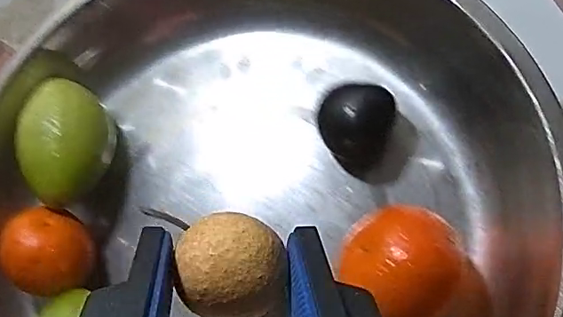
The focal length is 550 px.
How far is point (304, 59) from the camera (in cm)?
21.6
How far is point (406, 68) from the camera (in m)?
0.196
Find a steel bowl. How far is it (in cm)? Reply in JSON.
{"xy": [213, 43], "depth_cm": 23.1}
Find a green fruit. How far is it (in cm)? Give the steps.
Location: (65, 136)
Edges: (21, 172), (101, 106)
Apparent size = √((101 − 21)² + (172 − 106)²) = 104 px
True size ≈ 4.1 cm
Depth = focal length × true size / apparent size = 550 × 4.1 / 104 = 21.7 cm
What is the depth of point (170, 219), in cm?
20.8
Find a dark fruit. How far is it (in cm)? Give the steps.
Location: (356, 115)
Edges: (340, 163), (366, 84)
Apparent size = √((366 − 340)² + (163 − 84)²) = 83 px
True size ≈ 2.9 cm
Depth = focal length × true size / apparent size = 550 × 2.9 / 83 = 19.2 cm
